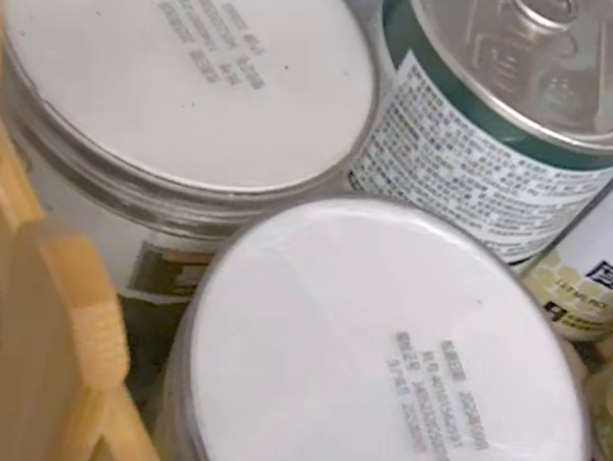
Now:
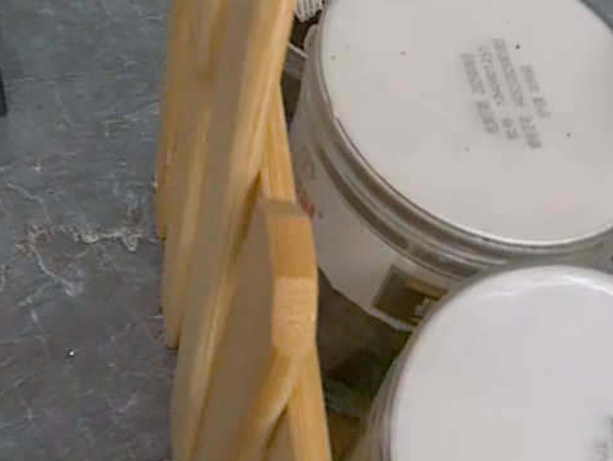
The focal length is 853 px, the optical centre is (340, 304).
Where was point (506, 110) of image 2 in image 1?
moved
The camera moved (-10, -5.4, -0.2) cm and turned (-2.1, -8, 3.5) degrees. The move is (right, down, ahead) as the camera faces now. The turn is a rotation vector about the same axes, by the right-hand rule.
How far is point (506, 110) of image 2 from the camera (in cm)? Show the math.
In image 1: it moved, so can't triangulate
Estimated depth ≈ 19.4 cm
